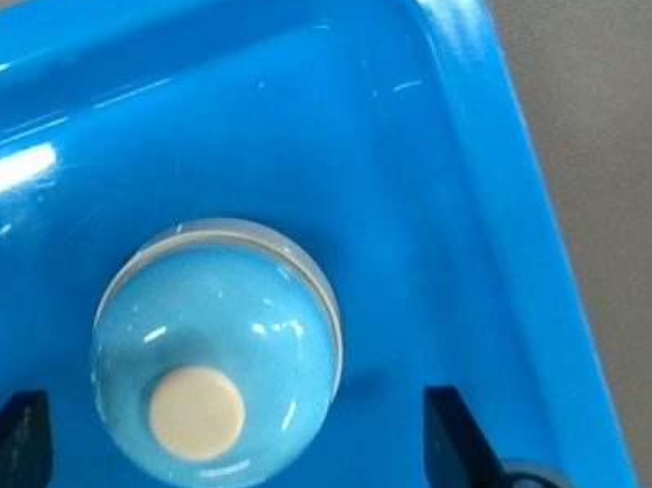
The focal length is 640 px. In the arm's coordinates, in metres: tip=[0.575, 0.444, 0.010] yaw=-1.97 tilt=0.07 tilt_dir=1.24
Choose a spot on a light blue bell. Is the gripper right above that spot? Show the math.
Light blue bell: pixel (219, 355)
Where the gripper would land: (236, 400)
Gap right in the picture ≈ 0.001 m
Gap up in the picture ≈ 0.024 m
Picture right, in the arm's axes = (cos(yaw), sin(yaw)) = (cos(-1.97), sin(-1.97)) = (-0.389, -0.921)
Picture up, in the arm's axes = (-sin(yaw), cos(yaw)) = (0.921, -0.389)
Move = gap right × picture right + gap up × picture up = 0.001 × (-0.389, -0.921) + 0.024 × (0.921, -0.389) = (0.022, -0.010) m
Target = tip + move = (0.575, 0.444) + (0.022, -0.010) = (0.597, 0.434) m
Distance to move = √(0.022² + (-0.010)²) = 0.024 m
Lined up (within 0.02 m)? 0.024 ≥ 0.02, so no
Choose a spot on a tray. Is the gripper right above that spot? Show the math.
Tray: pixel (472, 51)
Where the gripper would land: (236, 400)
Gap right in the picture ≈ 0.053 m
Gap up in the picture ≈ 0.086 m
Picture right, in the arm's axes = (cos(yaw), sin(yaw)) = (cos(-1.97), sin(-1.97)) = (-0.389, -0.921)
Picture up, in the arm's axes = (-sin(yaw), cos(yaw)) = (0.921, -0.389)
Move = gap right × picture right + gap up × picture up = 0.053 × (-0.389, -0.921) + 0.086 × (0.921, -0.389) = (0.059, -0.082) m
Target = tip + move = (0.575, 0.444) + (0.059, -0.082) = (0.634, 0.362) m
Distance to move = √(0.059² + (-0.082)²) = 0.101 m
Lined up (within 0.02 m)? 0.101 ≥ 0.02, so no
